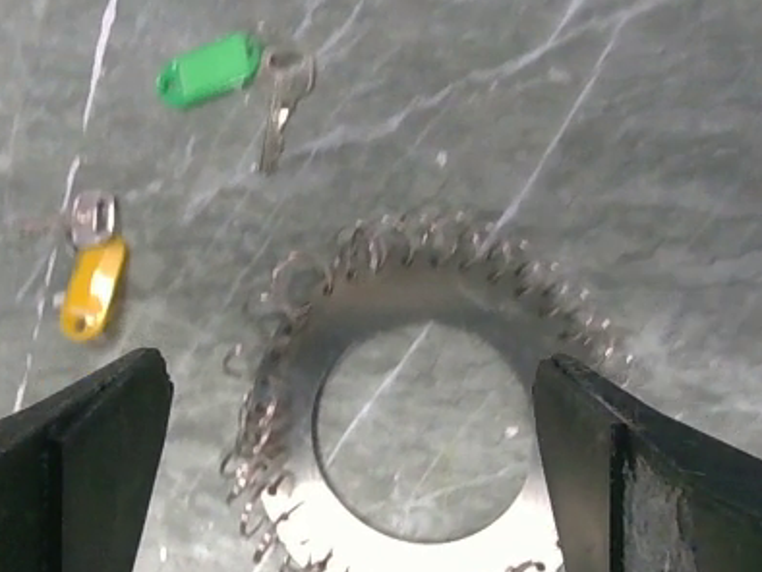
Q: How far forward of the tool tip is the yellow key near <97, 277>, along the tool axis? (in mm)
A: about 122 millimetres
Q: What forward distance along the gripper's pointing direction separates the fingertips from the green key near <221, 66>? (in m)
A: about 0.19 metres
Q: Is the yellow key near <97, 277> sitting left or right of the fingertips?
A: left
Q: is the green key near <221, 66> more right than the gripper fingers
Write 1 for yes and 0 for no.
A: 0
